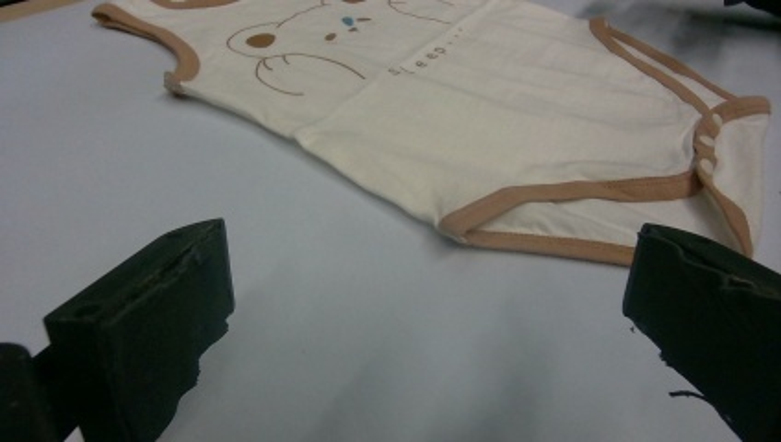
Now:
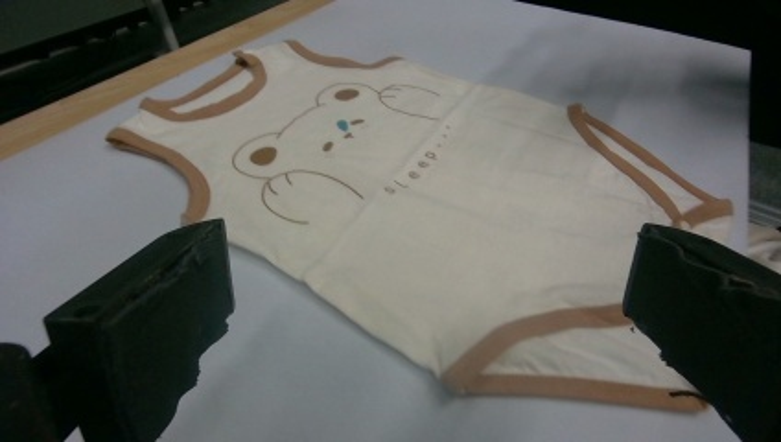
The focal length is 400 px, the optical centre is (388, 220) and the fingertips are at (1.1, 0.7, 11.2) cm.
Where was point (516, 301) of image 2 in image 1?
[528, 170]
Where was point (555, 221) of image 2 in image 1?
[573, 109]
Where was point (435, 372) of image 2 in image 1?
[434, 219]
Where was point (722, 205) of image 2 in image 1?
[758, 101]
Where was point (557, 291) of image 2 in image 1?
[573, 165]
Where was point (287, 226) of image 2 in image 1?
[280, 95]
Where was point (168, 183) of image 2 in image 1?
[156, 55]
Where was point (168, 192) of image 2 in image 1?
[155, 63]
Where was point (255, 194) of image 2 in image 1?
[248, 68]
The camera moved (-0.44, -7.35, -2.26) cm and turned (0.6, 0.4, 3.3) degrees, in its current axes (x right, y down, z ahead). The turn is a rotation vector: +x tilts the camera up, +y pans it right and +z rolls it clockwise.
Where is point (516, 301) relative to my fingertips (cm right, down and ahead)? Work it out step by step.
Match in image 1: (528, 170)
Lens distortion: small
Corrected for the turn = (528, 170) rotated by (-0.6, -0.4, -3.3) degrees = (522, 166)
Parallax in y = 166 - 301 = -135 px
Pixels from centre = 166 - 220 = -54 px
Depth = (focal length * move down - pixels from centre * move ahead) / parallax = (400 * (-7.35) - (-54) * (-2.26)) / (-135) = (-2940 - 122.04) / (-135) = -3062.04 / (-135) = 22.7 cm
Right of the camera = (x - centre x) * depth / focal length = (516 - 388) * 22.7 / 400 = 7.3 cm
Down from the camera = (y - centre y) * depth / focal length = (301 - 220) * 22.7 / 400 = 4.6 cm
From the fingertips = (right, down, depth) - fingertips = (7.3, 4.6, 22.7) - (1.1, 0.7, 11.2) = (6.2, 3.9, 11.5) cm
Between the fingers? no
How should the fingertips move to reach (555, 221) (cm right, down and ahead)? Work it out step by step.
Match in image 1: (573, 109)
Lens distortion: small
Corrected for the turn = (573, 109) rotated by (-0.6, -0.4, -3.3) degrees = (563, 104)
Parallax in y = 104 - 221 = -117 px
Pixels from centre = 104 - 220 = -116 px
Depth = (focal length * move down - pixels from centre * move ahead) / parallax = (400 * (-7.35) - (-116) * (-2.26)) / (-117) = (-2940 - 262.16) / (-117) = -3202.16 / (-117) = 27.4 cm
Right of the camera = (x - centre x) * depth / focal length = (555 - 388) * 27.4 / 400 = 11.4 cm
Down from the camera = (y - centre y) * depth / focal length = (221 - 220) * 27.4 / 400 = 0.1 cm
From the fingertips = (right, down, depth) - fingertips = (11.4, 0.1, 27.4) - (1.1, 0.7, 11.2) = (10.3, -0.6, 16.2) cm
Between the fingers? no
